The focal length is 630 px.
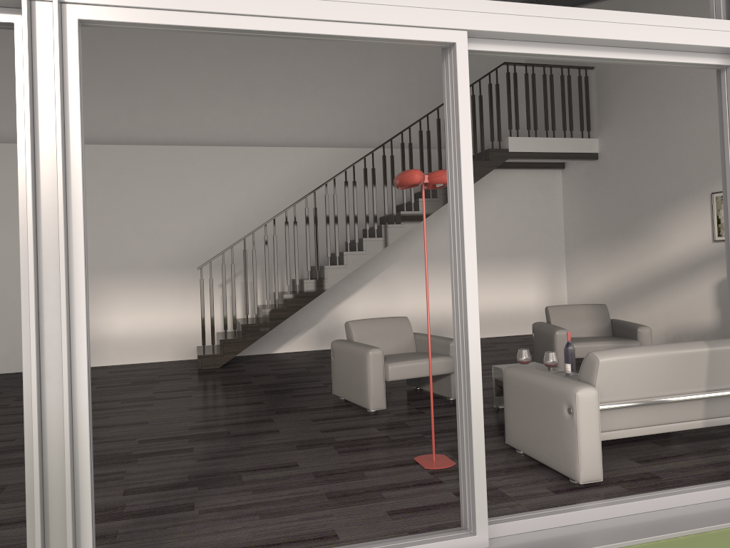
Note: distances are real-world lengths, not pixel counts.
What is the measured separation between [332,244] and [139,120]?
3.55 m

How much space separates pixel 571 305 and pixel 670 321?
7.53ft

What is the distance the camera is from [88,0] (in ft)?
7.56

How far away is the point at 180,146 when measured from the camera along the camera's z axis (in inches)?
350

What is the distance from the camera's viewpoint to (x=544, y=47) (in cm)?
290

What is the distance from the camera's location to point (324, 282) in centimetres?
836

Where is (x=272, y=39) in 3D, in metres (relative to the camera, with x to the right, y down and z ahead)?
(-1.50, -3.42, 10.30)

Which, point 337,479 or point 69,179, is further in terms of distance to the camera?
point 337,479

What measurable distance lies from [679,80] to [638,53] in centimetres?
570

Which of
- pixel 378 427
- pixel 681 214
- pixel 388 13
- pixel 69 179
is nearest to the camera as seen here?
pixel 69 179

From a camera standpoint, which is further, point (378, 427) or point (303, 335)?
point (303, 335)

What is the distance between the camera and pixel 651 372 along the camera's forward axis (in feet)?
11.5

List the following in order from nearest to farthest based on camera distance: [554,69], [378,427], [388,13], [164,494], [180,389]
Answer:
1. [388,13]
2. [164,494]
3. [378,427]
4. [180,389]
5. [554,69]

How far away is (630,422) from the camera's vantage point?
356cm

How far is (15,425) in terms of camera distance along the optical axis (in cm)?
528

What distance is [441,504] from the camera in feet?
10.5

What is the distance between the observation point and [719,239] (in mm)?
7397

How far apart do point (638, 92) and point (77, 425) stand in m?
8.47

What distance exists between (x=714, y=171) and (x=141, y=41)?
824cm

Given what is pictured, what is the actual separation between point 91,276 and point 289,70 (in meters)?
4.50

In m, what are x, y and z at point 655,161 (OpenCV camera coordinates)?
(3.86, -1.17, 8.39)

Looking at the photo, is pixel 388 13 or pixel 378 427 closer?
pixel 388 13

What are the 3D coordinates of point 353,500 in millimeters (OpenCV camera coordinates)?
(-58, 1314, 3310)
